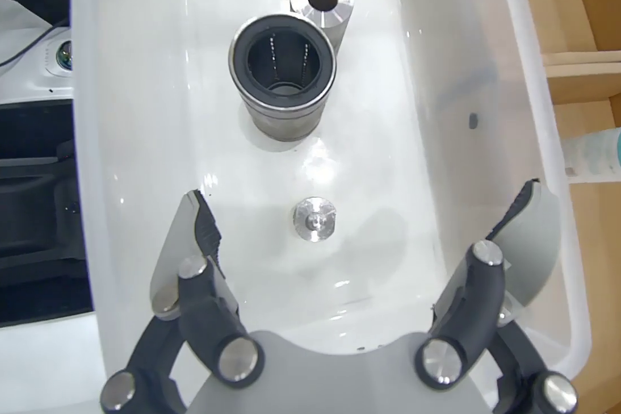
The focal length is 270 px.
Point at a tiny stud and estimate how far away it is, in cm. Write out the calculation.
Position in the image: (314, 217)
Edge pixels: (314, 196), (314, 242)
Span in the image = 242 - 196 = 46 px
True span ~ 3.2 cm
Distance from the camera = focal length * true span / span in the image = 270 * 3.2 / 46 = 18.8 cm
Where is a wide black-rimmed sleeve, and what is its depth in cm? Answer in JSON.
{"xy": [282, 76], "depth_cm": 18.0}
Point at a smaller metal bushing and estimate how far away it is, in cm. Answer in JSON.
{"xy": [321, 7], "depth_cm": 15.9}
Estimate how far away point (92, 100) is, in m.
0.093
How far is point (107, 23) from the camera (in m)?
0.105
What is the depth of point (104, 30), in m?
0.103
